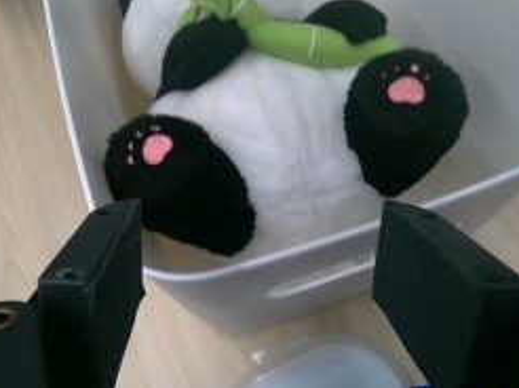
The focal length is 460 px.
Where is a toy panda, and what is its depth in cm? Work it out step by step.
Location: (306, 117)
Edges: (155, 100), (465, 100)
Span in the image = 465 - 155 = 310 px
Actual span ≈ 14.3 cm
Distance from the camera = focal length * actual span / span in the image = 460 * 14.3 / 310 = 21.2 cm
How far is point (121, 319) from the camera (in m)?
0.084
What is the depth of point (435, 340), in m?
0.079
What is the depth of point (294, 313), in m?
0.253
